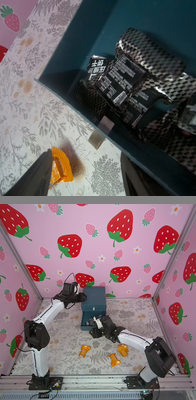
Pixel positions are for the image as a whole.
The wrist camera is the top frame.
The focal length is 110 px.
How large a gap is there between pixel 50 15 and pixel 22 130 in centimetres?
38.8

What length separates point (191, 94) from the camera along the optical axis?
4.22 inches

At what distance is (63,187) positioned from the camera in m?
0.215

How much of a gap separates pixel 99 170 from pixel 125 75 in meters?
0.171

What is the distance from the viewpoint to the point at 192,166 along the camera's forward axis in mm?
109

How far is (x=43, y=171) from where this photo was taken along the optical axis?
0.248 ft

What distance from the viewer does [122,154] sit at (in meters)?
0.098

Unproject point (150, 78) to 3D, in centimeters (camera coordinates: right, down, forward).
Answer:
(5.1, -1.8, 11.5)

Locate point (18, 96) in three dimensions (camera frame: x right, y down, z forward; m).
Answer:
(-0.258, -0.004, 0.328)

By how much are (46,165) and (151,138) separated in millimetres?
101

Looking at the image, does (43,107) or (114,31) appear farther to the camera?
(43,107)

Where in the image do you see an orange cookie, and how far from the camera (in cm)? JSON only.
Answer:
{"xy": [61, 166], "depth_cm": 21.1}

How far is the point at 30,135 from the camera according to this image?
27.4 cm

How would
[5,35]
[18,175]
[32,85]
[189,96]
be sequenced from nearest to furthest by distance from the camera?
1. [189,96]
2. [18,175]
3. [32,85]
4. [5,35]

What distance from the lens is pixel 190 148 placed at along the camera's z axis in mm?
114

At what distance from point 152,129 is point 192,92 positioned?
1.77 inches

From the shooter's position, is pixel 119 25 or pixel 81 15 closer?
pixel 81 15

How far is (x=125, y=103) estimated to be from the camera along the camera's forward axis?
12.6 centimetres
